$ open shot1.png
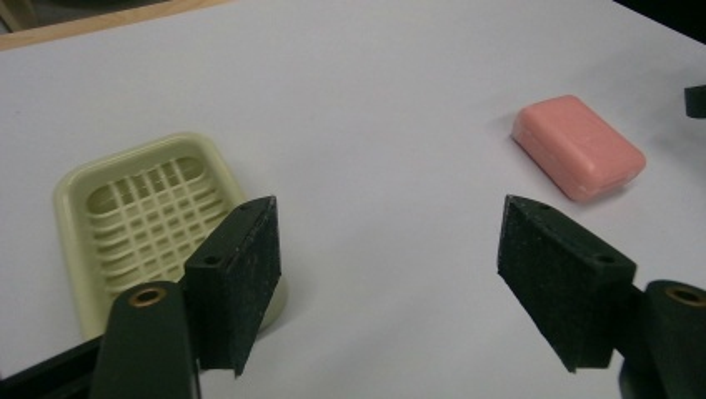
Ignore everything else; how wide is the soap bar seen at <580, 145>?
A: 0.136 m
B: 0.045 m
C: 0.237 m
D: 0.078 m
D
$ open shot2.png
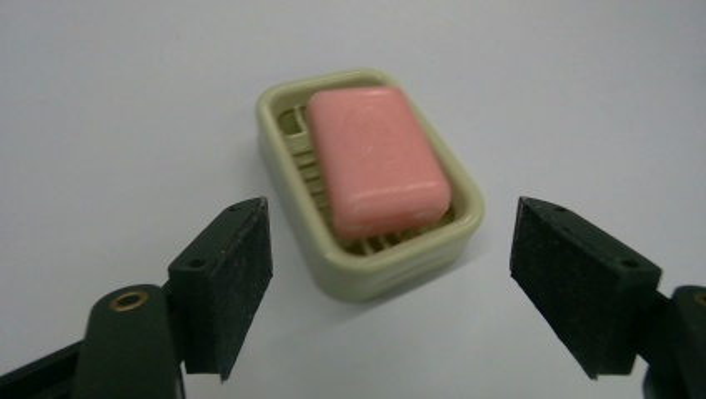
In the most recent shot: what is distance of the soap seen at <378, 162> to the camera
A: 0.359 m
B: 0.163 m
B
